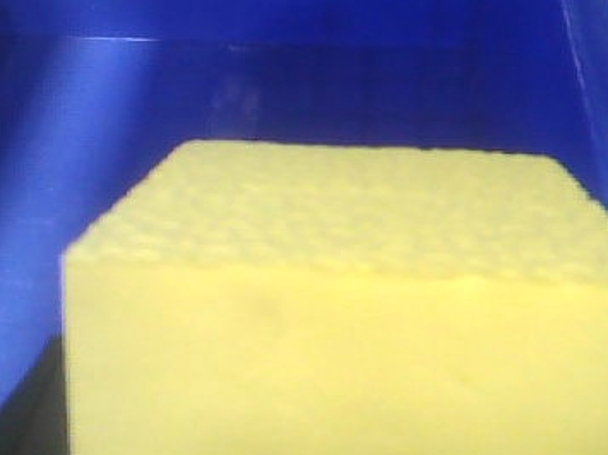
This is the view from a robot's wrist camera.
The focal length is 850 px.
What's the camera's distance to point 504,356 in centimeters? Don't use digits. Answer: Seven centimetres
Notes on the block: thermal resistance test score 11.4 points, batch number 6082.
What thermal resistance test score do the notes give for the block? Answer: 11.4 points
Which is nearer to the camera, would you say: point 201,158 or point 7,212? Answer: Point 201,158
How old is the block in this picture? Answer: The photo can't show how old the block is.
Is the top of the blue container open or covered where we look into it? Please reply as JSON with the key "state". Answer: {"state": "open"}
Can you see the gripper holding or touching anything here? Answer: No gripper fingers can be clearly seen, so I can't tell whether it is holding or touching anything.
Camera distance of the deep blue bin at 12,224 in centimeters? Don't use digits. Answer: Forty-three centimetres
